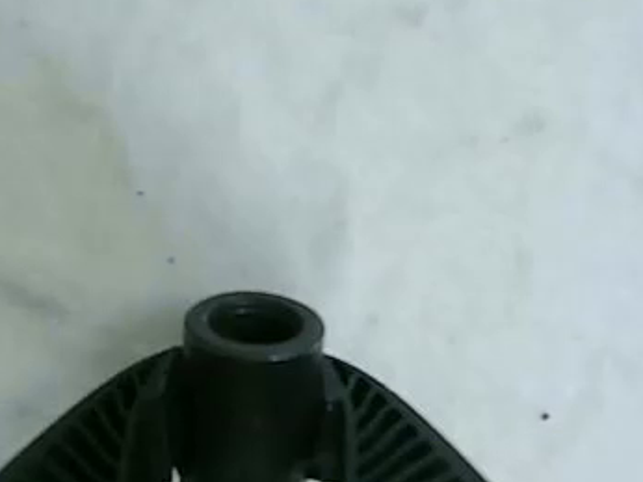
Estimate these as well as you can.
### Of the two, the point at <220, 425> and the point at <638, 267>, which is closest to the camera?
Pretty sure it's the point at <220, 425>.

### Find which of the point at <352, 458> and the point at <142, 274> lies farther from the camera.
The point at <142, 274> sits farther back.

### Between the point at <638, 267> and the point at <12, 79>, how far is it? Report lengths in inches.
It's about 4.1 inches.

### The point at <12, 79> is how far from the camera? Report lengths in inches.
4.9 inches from the camera.

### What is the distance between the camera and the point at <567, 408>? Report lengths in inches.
5.6 inches from the camera.

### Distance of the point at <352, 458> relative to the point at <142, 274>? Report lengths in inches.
About 1.9 inches, straight-line.

